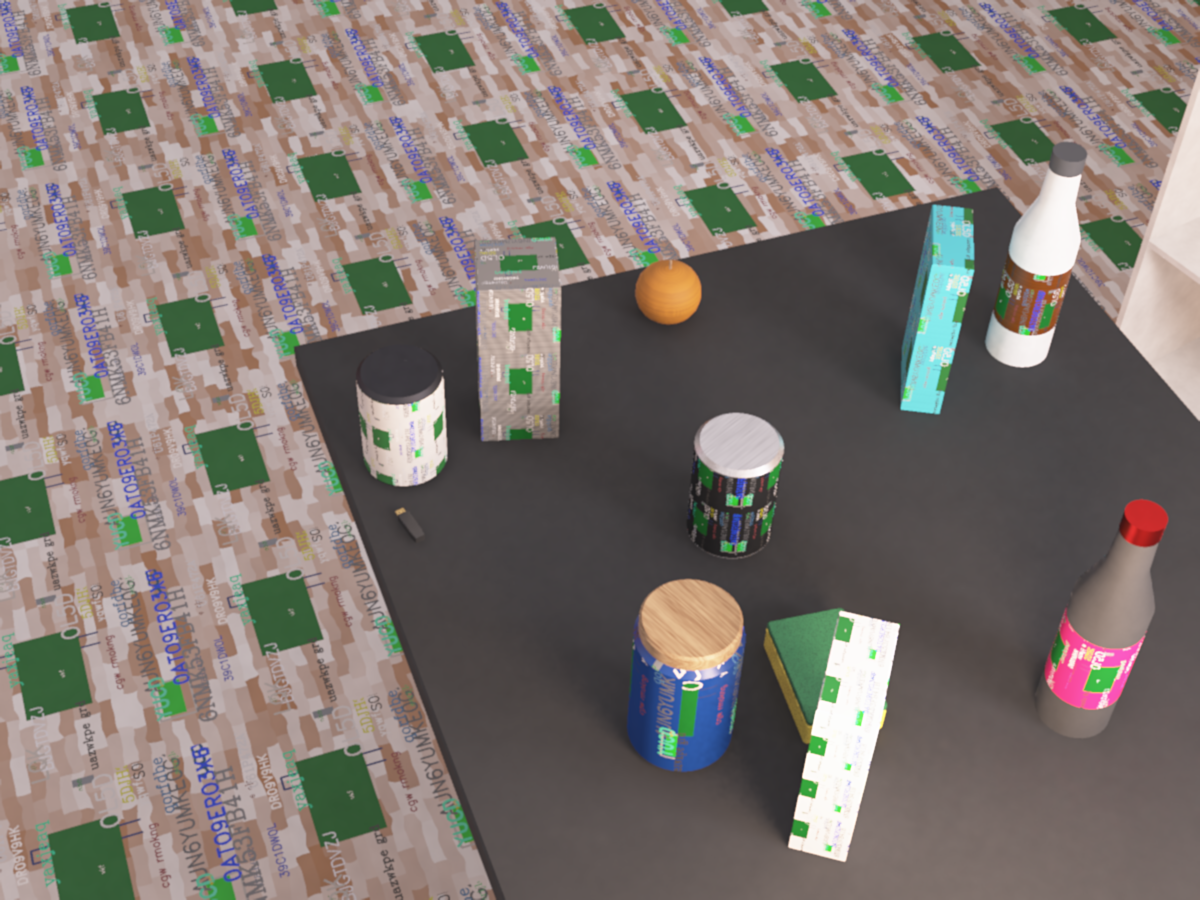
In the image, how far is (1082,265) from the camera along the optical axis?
2.73 metres

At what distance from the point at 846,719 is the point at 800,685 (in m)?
0.19

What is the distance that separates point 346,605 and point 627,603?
33.71 inches

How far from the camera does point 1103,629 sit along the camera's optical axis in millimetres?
1262

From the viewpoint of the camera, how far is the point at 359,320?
2.60 m

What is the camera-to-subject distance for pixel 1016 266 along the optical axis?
5.190 feet

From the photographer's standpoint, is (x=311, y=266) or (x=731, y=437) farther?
(x=311, y=266)

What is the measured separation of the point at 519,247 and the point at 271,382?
110.3 cm

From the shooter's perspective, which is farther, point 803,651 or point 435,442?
point 435,442

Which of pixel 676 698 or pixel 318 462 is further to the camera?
pixel 318 462

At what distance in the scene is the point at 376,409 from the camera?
1.45 meters

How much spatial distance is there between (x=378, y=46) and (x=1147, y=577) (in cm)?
218.4

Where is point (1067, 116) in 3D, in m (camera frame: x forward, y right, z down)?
(3.016, 0.820, -0.585)

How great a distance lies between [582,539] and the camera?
1.49 m

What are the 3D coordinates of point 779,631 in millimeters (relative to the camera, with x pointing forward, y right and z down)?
(1384, 144, 146)

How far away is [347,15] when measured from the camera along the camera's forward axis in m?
3.17

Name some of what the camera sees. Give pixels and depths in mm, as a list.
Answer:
- box (843, 734): 1166 mm

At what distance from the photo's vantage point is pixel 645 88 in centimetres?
303.8
